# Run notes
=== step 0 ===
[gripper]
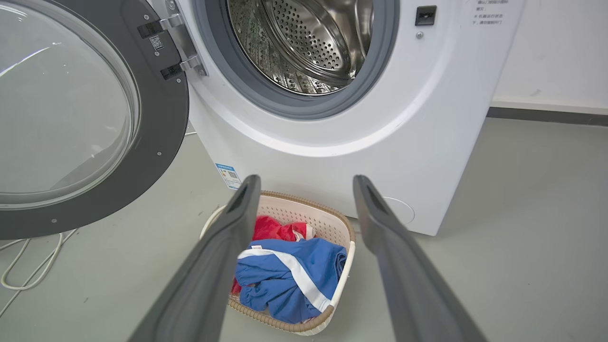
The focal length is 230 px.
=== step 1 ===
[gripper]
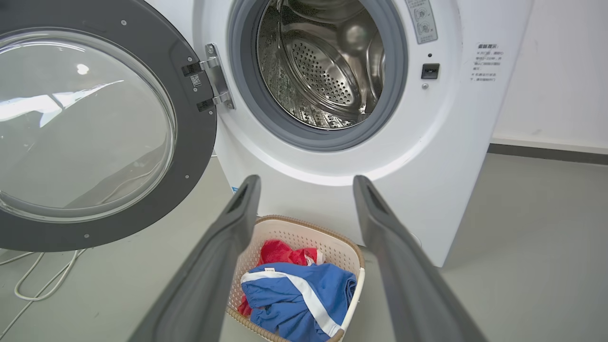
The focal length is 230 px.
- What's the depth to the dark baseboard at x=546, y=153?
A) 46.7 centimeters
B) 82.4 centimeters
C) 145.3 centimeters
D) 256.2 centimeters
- B) 82.4 centimeters
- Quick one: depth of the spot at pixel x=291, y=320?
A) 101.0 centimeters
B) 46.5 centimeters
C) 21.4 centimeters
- B) 46.5 centimeters
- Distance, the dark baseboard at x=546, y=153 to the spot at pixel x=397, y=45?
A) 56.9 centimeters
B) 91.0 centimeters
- B) 91.0 centimeters
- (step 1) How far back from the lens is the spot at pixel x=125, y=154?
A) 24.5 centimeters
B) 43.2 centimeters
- B) 43.2 centimeters
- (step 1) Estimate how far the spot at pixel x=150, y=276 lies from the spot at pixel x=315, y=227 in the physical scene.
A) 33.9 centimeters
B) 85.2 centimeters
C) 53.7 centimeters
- C) 53.7 centimeters
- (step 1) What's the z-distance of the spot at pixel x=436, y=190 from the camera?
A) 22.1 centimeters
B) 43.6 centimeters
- B) 43.6 centimeters
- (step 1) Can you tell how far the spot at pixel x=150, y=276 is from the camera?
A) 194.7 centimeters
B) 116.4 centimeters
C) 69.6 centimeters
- C) 69.6 centimeters
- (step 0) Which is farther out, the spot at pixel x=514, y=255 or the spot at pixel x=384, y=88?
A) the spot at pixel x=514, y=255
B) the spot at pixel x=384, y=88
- A) the spot at pixel x=514, y=255
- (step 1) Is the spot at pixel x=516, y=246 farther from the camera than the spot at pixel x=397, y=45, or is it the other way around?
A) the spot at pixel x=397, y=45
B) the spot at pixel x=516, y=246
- B) the spot at pixel x=516, y=246
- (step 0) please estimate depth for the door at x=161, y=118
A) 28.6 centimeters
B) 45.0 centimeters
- B) 45.0 centimeters
